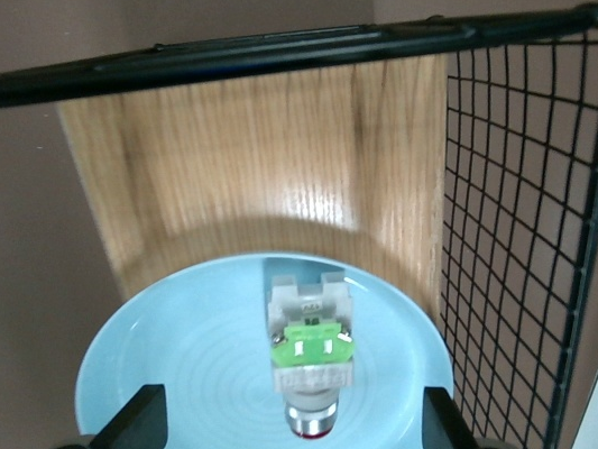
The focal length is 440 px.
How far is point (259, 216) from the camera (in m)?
0.194
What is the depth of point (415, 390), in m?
0.241
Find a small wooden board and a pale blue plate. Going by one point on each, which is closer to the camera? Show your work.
Small wooden board: pixel (239, 152), depth ≈ 18.1 cm
Pale blue plate: pixel (173, 365), depth ≈ 22.2 cm
Compare the depths: 18.1 < 22.2
Closer to the camera: small wooden board
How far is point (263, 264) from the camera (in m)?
0.195
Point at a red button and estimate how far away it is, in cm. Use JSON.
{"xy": [310, 360], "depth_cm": 19.0}
